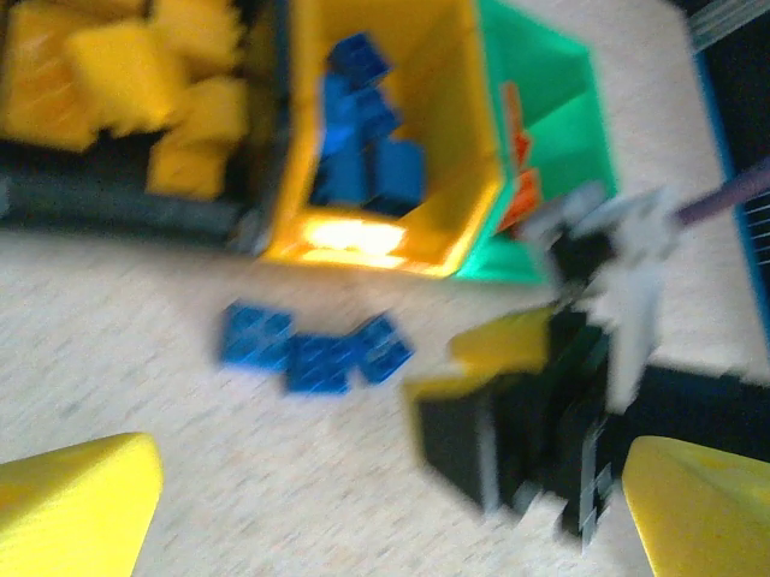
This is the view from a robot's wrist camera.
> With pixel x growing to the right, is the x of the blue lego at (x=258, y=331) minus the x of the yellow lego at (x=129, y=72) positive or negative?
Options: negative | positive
positive
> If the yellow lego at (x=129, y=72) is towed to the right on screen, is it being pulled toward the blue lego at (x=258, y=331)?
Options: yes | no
yes
